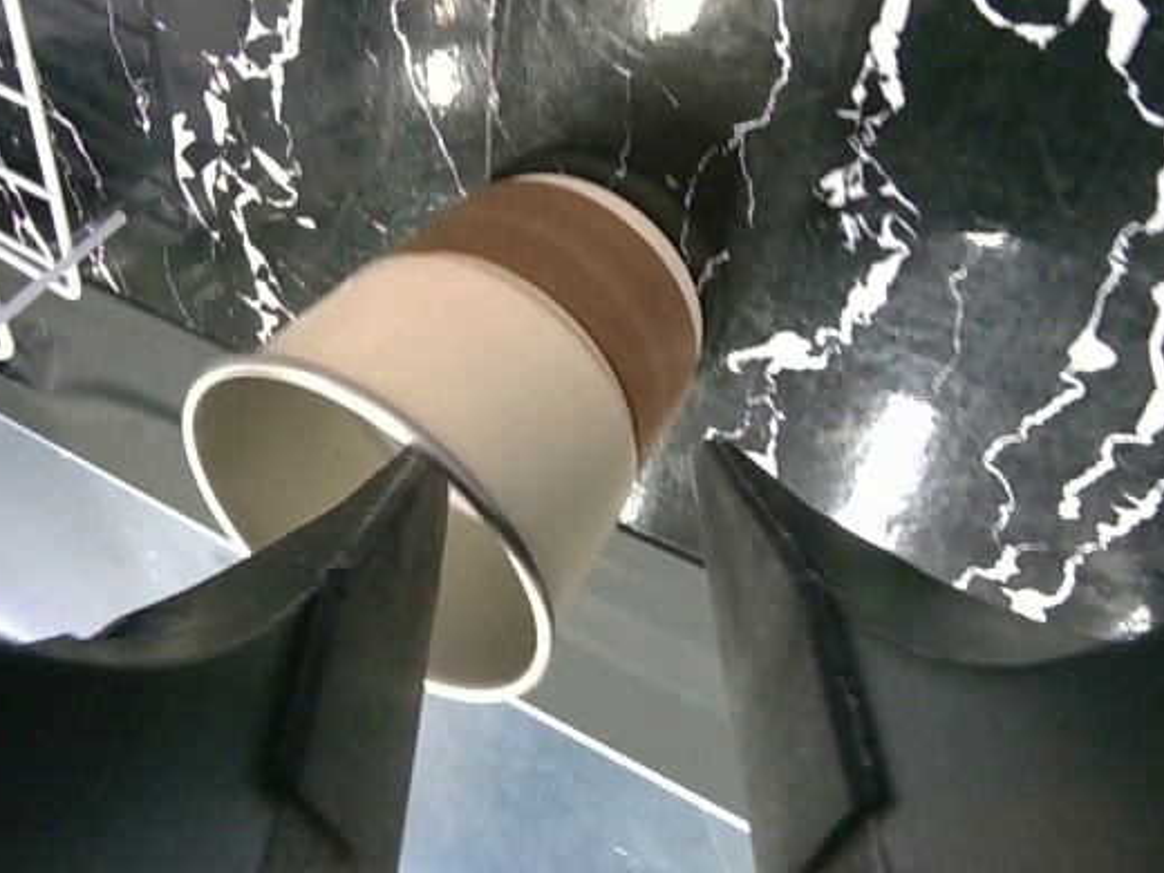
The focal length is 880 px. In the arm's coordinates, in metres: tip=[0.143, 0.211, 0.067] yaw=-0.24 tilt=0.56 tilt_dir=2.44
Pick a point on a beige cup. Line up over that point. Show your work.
Beige cup: at (524, 345)
Going straight down, the gripper lands at: (574, 455)
Error right in the picture: about -0.012 m
Error up in the picture: about 0.018 m
Picture right, in the arm's axes = (cos(yaw), sin(yaw)) = (cos(-0.24), sin(-0.24)) = (0.971, -0.238)
Picture up, in the arm's axes = (-sin(yaw), cos(yaw)) = (0.238, 0.971)
Move = error right * picture right + error up * picture up = -0.012 * (0.971, -0.238) + 0.018 * (0.238, 0.971) = (-0.007, 0.020) m
Target = tip + move = (0.143, 0.211) + (-0.007, 0.020) = (0.136, 0.231) m
Length of the move = sqrt((-0.007)^2 + 0.020^2) = 0.021 m
Lined up to begin with (within 0.02 m)? 0.021 >= 0.02, so no
